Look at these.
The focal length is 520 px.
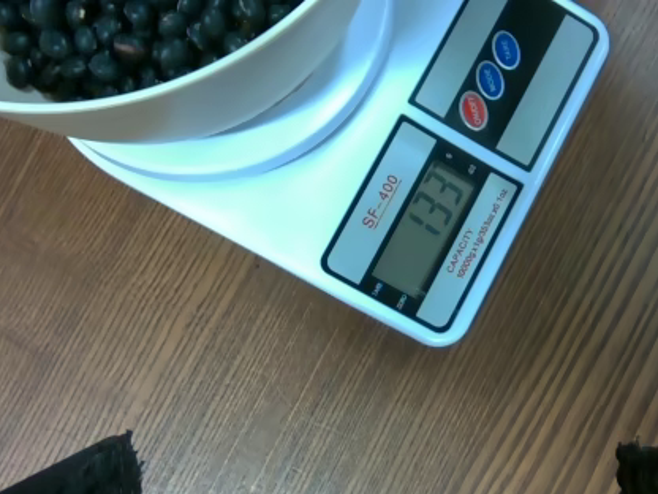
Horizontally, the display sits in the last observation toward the right.
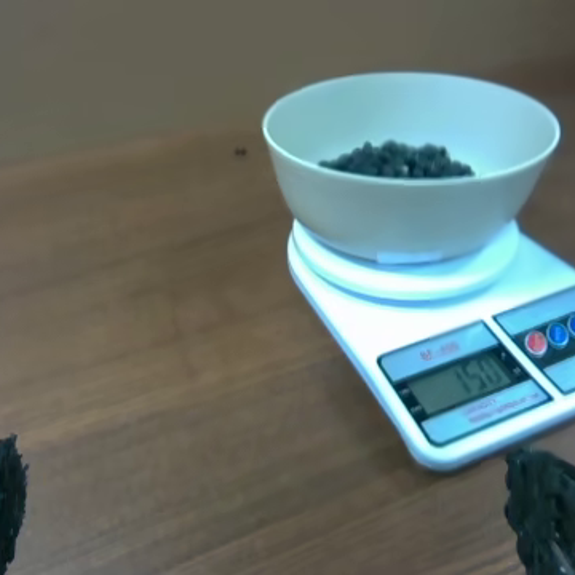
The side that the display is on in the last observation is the right.
